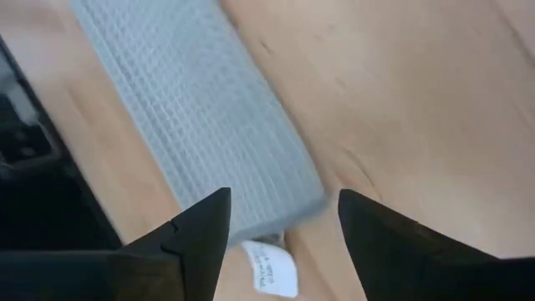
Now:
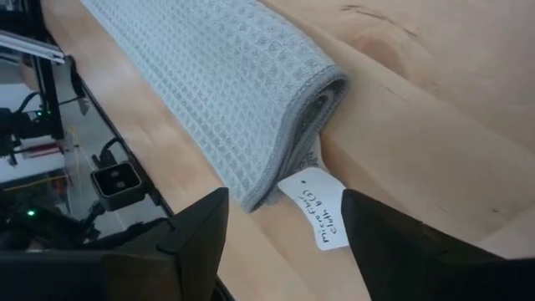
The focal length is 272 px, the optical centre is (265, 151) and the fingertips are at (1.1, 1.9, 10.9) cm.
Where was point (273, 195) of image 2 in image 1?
[234, 246]
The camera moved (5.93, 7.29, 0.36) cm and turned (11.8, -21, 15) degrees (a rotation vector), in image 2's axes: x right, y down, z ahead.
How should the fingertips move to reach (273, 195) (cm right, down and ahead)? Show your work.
In image 1: (234, 246)
Lens distortion: small
With the camera's turn undone = (234, 246) rotated by (-11.8, 21, -15) degrees = (375, 313)
Shift in y = 313 − 195 = 118 px
Pixels from centre = 313 − 151 = 162 px
Depth = (focal length × move down − pixels from centre × move ahead) / shift = (272 × 7.29 − 162 × 0.36) / 118 = (1982.88 − 58.32) / 118 = 1924.56 / 118 = 16.3 cm
Right of the camera = (x − centre x) × depth / focal length = (273 − 265) × 16.3 / 272 = 0.5 cm
Down from the camera = (y − centre y) × depth / focal length = (195 − 151) × 16.3 / 272 = 2.6 cm
Offset = (right, down, depth) − fingertips = (0.5, 2.6, 16.3) − (1.1, 1.9, 10.9) = (-0.6, 0.7, 5.4) cm
Between the fingers? no
